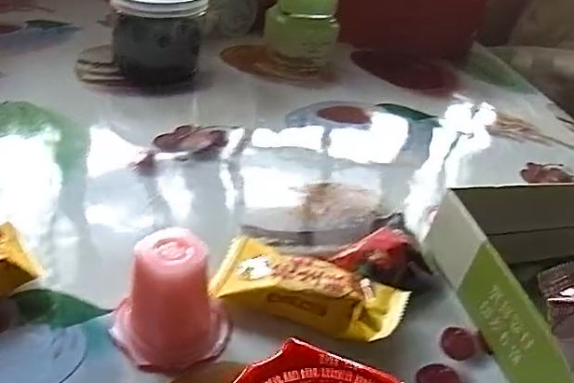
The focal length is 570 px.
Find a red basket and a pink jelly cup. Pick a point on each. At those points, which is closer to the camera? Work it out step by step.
Red basket: pixel (407, 0), depth ≈ 46.5 cm
Pink jelly cup: pixel (170, 324), depth ≈ 20.9 cm
Depths: 20.9 < 46.5
Closer to the camera: pink jelly cup
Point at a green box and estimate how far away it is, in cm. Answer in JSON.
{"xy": [522, 215], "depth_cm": 30.9}
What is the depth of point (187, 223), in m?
0.278
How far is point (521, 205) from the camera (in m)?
0.303
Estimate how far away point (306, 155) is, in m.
0.341
